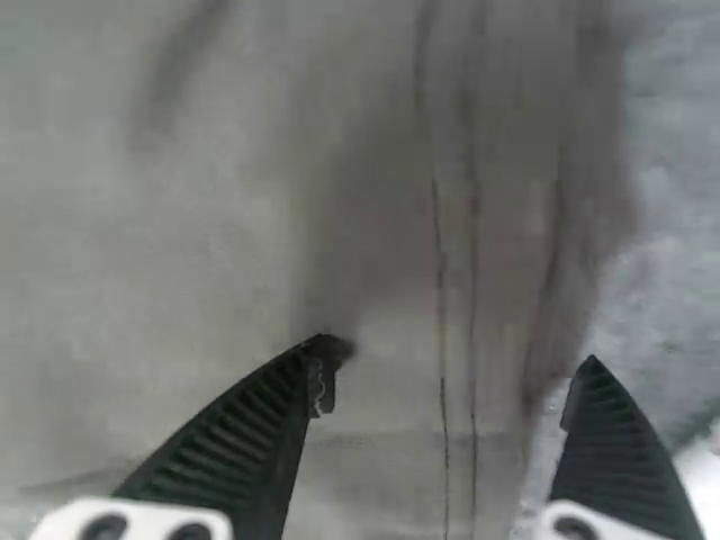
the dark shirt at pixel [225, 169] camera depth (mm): 115
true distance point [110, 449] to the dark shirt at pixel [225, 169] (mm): 102
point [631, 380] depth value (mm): 146
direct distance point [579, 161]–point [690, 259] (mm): 44
